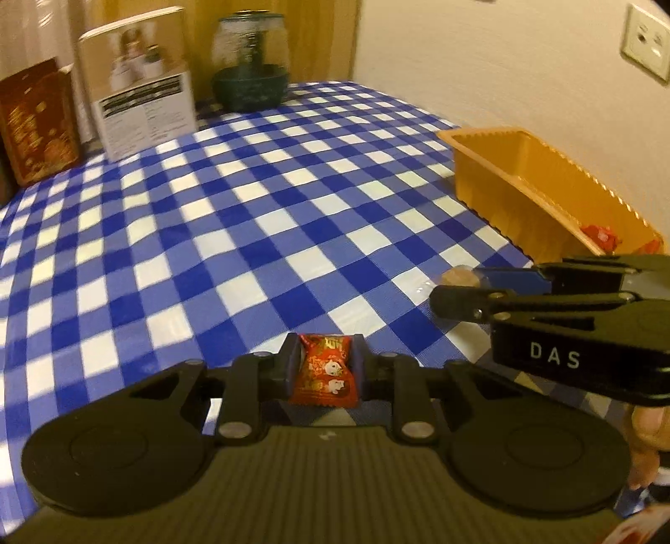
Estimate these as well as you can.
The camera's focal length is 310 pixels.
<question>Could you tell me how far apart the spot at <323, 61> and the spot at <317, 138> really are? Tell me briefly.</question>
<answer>The distance is about 331 mm.</answer>
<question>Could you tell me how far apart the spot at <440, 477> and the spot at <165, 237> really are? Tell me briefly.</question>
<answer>The distance is about 257 mm.</answer>
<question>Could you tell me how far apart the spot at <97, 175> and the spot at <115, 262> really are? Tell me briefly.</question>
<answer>The distance is about 186 mm.</answer>
